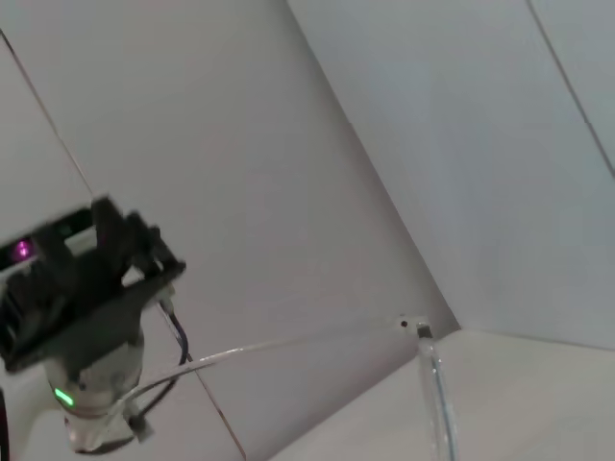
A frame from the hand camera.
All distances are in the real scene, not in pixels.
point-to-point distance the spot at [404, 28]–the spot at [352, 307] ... 406mm
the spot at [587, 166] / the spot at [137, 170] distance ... 526mm
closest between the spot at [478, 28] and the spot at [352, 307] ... the spot at [478, 28]
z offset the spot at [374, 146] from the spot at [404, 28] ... 174mm
